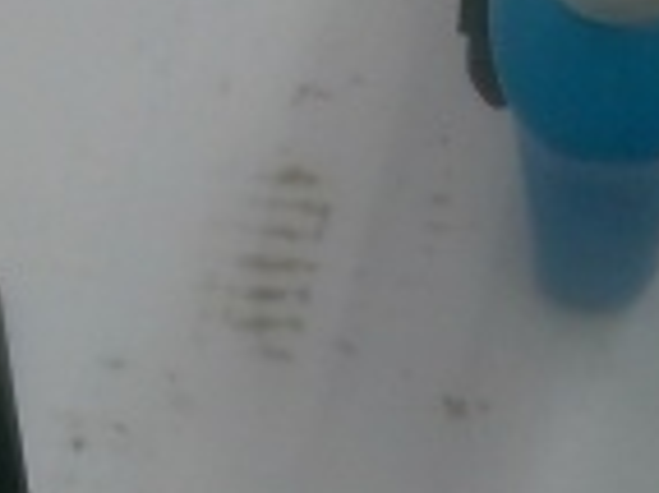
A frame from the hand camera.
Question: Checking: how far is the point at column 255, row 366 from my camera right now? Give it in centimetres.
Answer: 35.9

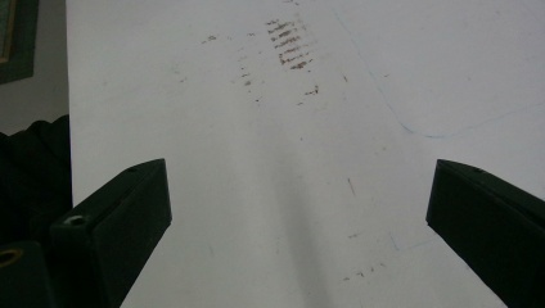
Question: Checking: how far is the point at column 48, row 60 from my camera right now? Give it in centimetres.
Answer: 117.4

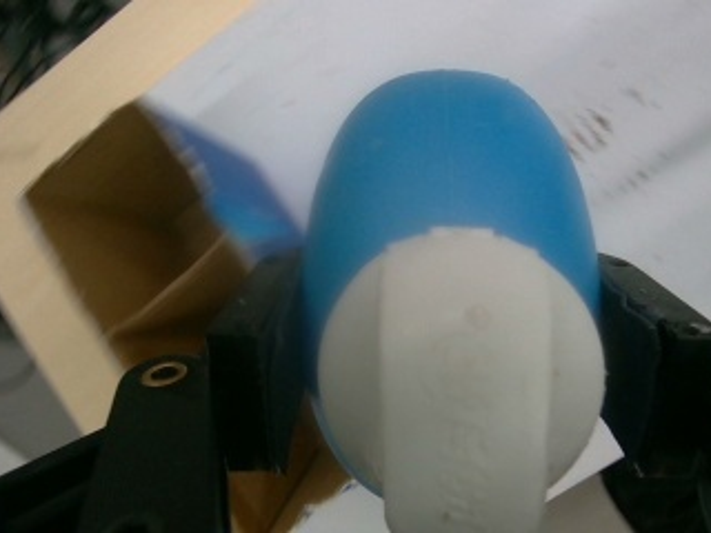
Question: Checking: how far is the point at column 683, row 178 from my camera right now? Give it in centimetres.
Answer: 36.9

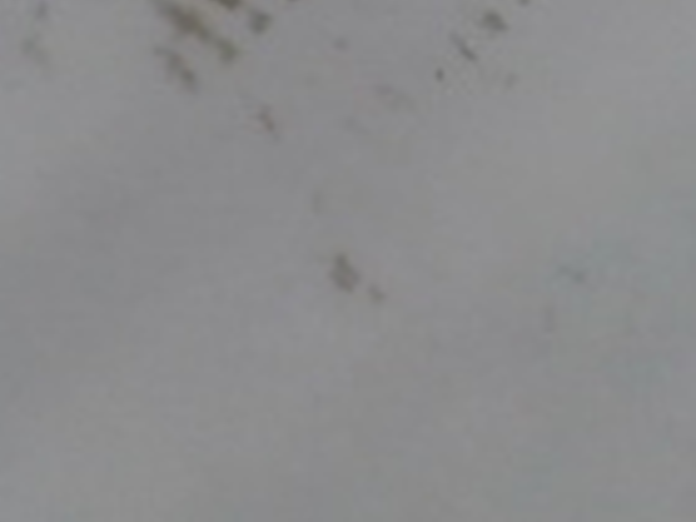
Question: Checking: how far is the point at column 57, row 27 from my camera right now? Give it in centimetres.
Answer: 26.9

